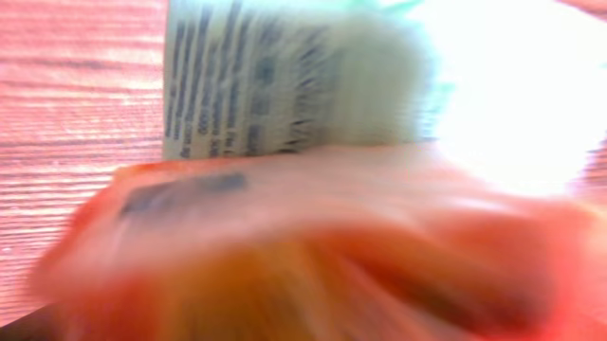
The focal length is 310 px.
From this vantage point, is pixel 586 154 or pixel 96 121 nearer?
pixel 96 121

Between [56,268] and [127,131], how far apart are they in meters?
0.079

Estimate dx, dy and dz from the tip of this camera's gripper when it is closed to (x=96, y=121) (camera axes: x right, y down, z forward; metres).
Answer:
(-0.093, -0.056, 0.042)

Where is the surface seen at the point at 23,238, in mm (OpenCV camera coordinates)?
(-134, 32, 145)

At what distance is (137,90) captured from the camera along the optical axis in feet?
0.450

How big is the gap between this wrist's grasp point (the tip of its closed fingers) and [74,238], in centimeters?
11.9

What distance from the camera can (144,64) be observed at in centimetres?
13.5

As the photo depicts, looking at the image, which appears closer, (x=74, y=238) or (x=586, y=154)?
(x=74, y=238)

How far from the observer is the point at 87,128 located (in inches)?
5.42

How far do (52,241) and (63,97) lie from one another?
0.230ft

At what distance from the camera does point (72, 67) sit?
131 mm

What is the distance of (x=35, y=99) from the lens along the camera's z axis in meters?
0.131

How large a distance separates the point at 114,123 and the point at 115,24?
42 mm

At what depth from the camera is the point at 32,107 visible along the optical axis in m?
0.132

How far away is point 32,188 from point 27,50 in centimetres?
6.0

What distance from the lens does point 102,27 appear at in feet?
0.422

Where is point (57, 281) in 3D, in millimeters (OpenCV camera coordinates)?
(-123, 55, 152)

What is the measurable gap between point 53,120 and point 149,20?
61 mm

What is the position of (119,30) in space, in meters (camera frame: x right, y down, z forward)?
(-0.079, -0.060, 0.130)

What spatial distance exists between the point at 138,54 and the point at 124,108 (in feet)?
0.081

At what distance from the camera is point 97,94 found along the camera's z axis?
0.442 ft

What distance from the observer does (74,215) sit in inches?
5.74

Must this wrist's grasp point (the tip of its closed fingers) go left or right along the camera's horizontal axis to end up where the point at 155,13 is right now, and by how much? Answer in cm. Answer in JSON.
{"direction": "left", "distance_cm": 6.3}

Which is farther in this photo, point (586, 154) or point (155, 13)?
point (586, 154)
